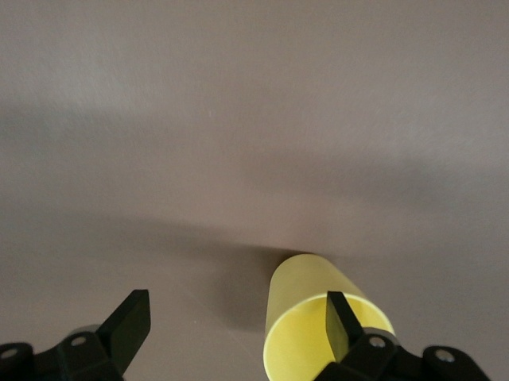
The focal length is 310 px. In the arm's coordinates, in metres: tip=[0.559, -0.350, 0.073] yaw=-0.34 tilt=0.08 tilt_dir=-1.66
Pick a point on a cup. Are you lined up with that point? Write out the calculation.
Cup: at (297, 351)
Going straight down, the gripper lands at: (241, 255)
Offset right in the picture ≈ 0.037 m
Offset up in the picture ≈ -0.051 m
Picture right, in the arm's axes = (cos(yaw), sin(yaw)) = (cos(-0.34), sin(-0.34)) = (0.943, -0.333)
Picture up, in the arm's axes = (-sin(yaw), cos(yaw)) = (0.333, 0.943)
Move = offset right × picture right + offset up × picture up = 0.037 × (0.943, -0.333) + (-0.051) × (0.333, 0.943) = (0.018, -0.060) m
New position = tip + move = (0.559, -0.350) + (0.018, -0.060) = (0.577, -0.410) m
Length of the move = √(0.018² + (-0.060)²) = 0.063 m
Lined up (within 0.02 m)? 0.063 ≥ 0.02, so no
